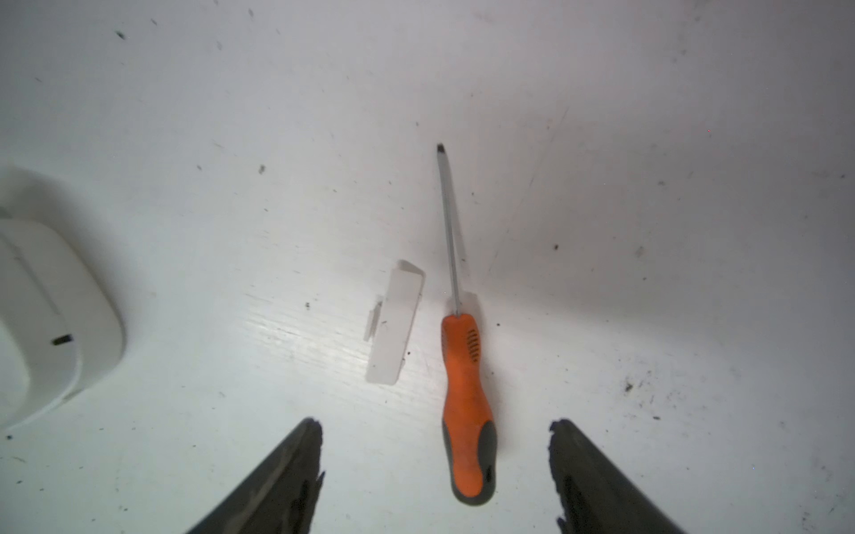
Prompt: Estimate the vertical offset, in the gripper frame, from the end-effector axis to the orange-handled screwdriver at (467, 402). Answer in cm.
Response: You'd move 2.5 centimeters down.

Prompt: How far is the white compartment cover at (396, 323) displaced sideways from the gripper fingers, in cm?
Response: From here, 1.9 centimeters to the left.

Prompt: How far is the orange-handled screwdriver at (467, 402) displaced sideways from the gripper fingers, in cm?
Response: From here, 1.6 centimeters to the right.

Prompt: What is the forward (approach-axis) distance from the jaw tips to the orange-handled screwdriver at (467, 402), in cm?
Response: About 3.3 centimeters, forward only.

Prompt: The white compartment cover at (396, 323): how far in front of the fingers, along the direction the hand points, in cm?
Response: Close to 6.3 centimeters.

